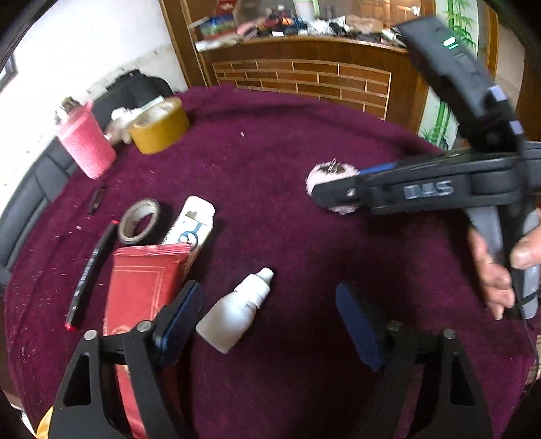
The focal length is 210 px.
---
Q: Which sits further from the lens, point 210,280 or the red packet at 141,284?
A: point 210,280
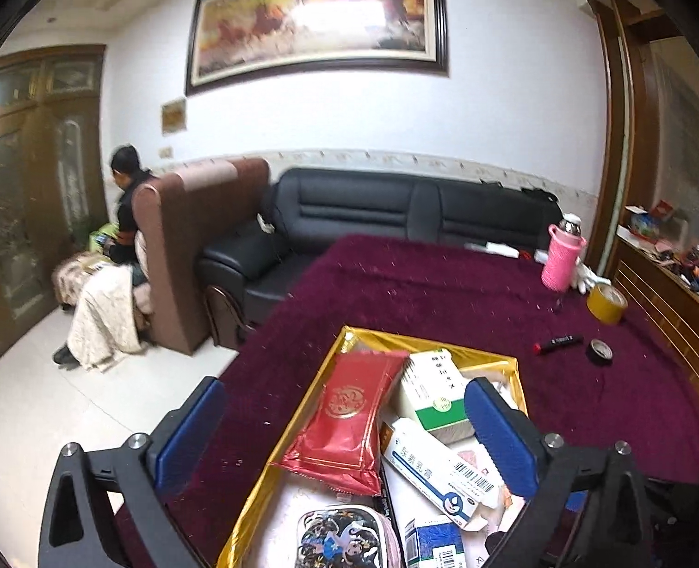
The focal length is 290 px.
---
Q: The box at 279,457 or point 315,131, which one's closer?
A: box at 279,457
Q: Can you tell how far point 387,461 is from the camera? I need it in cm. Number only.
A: 22.6
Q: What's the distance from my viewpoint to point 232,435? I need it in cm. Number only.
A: 23.8
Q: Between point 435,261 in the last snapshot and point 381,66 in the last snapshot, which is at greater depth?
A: point 381,66 in the last snapshot
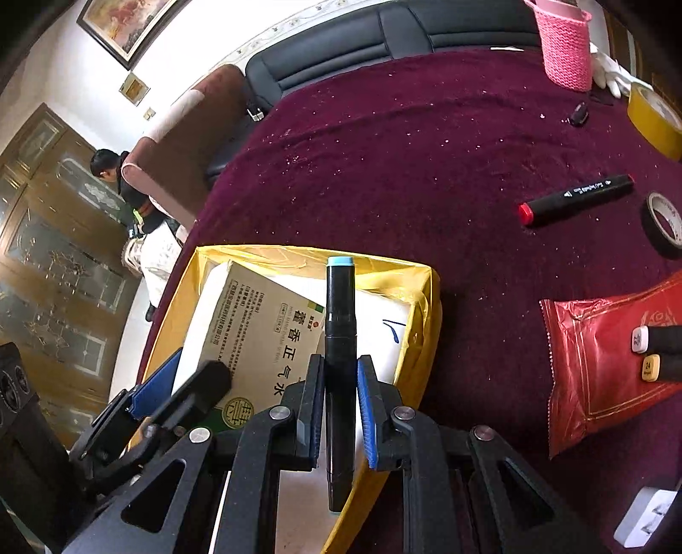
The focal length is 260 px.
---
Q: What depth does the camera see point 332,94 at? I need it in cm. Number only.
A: 36.0
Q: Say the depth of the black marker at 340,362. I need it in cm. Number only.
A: 11.3
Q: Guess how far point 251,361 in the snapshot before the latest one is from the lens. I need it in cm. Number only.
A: 33.7
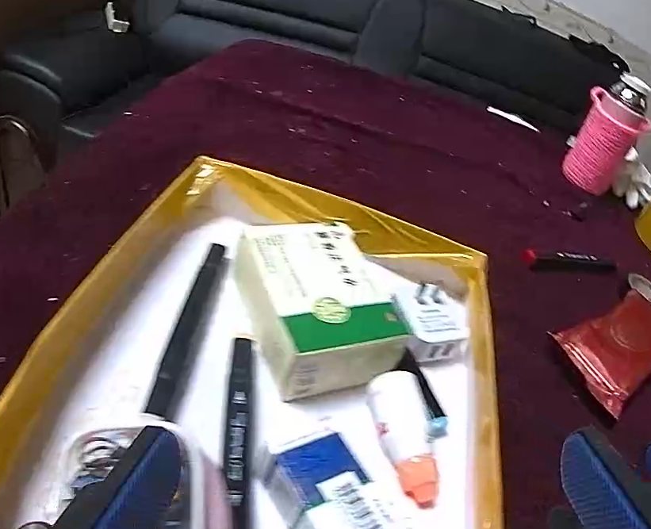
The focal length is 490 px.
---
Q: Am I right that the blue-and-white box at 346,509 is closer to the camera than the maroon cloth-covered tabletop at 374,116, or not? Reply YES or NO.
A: YES
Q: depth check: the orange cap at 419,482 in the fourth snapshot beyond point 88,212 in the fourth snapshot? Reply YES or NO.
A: NO
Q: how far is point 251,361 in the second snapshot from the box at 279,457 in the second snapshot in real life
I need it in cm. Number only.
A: 16.7
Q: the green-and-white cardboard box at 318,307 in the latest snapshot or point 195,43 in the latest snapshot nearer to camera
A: green-and-white cardboard box at 318,307 in the latest snapshot
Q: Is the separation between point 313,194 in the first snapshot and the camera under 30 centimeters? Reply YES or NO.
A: YES
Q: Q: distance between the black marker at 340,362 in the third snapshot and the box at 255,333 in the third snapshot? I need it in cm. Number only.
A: 4.6
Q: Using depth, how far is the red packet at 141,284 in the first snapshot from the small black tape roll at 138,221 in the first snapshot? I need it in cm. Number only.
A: 9.9
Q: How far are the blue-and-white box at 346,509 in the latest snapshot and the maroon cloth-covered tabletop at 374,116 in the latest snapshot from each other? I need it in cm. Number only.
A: 51.5
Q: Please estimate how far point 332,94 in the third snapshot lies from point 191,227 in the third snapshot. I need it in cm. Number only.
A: 118.4
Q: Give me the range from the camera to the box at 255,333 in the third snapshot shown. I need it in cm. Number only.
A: 12.6
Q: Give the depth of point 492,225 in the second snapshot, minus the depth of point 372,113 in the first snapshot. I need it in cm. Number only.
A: 76.6
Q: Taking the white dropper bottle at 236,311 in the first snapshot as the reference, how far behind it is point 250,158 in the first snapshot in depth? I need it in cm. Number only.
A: 11.2
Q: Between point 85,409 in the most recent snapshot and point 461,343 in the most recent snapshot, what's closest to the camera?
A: point 85,409 in the most recent snapshot
